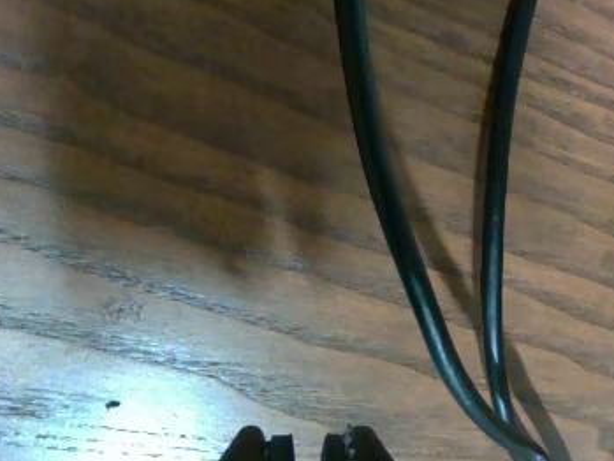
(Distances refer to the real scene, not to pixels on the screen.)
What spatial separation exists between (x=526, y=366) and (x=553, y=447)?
29 mm

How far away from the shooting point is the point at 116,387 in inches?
4.77

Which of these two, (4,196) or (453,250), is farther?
(453,250)

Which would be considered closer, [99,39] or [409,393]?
[99,39]

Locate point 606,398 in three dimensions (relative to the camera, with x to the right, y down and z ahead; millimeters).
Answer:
(83, 47, 156)

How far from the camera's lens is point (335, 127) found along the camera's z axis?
0.392ft

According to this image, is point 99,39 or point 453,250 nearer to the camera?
point 99,39

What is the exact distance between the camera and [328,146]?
12.0 centimetres

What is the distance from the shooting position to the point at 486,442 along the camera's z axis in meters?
0.150

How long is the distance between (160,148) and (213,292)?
32 mm

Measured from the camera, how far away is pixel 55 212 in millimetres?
110

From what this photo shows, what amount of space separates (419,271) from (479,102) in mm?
39

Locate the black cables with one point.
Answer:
(421, 294)

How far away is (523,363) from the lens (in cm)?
14.6

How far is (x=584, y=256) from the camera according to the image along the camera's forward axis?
14.3 cm

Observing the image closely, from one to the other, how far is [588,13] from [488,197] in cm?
4.5

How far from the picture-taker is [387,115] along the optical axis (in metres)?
0.122

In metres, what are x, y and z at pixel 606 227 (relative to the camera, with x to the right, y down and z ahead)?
(0.075, -0.001, 0.142)
